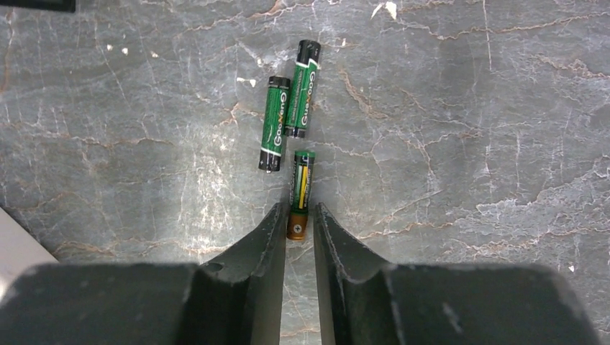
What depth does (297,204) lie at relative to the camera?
0.148m

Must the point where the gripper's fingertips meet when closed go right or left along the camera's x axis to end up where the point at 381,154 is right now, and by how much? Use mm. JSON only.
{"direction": "right", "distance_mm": 39}

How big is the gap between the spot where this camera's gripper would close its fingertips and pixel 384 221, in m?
0.043

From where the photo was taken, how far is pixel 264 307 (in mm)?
63

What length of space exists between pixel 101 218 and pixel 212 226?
55 millimetres

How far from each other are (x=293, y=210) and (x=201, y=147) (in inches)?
2.13

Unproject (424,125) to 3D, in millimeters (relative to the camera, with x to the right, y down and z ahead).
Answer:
(58, -23, 149)

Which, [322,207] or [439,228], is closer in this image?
[322,207]

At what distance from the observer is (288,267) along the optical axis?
15.8 centimetres

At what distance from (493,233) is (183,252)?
15.7 cm

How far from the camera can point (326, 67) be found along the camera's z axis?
0.145 metres

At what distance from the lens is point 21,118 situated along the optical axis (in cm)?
14.7

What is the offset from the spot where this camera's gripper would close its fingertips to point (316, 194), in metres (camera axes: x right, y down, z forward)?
(0.008, -0.006, 0.004)

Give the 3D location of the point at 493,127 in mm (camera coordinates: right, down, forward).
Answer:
(92, -22, 150)

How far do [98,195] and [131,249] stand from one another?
3.2 centimetres

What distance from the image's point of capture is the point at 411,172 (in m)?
0.152

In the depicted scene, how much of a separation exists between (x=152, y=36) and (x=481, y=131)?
16.2 centimetres

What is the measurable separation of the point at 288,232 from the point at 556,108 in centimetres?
14.3

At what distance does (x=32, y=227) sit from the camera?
0.505 feet

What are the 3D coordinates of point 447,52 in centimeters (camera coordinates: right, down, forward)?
(6.8, -5.7, 14.5)

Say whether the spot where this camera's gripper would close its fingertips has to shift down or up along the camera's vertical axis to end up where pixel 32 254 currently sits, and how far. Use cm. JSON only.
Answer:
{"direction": "down", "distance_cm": 2.1}

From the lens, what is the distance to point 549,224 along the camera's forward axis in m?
0.156

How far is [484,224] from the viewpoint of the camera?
156 millimetres
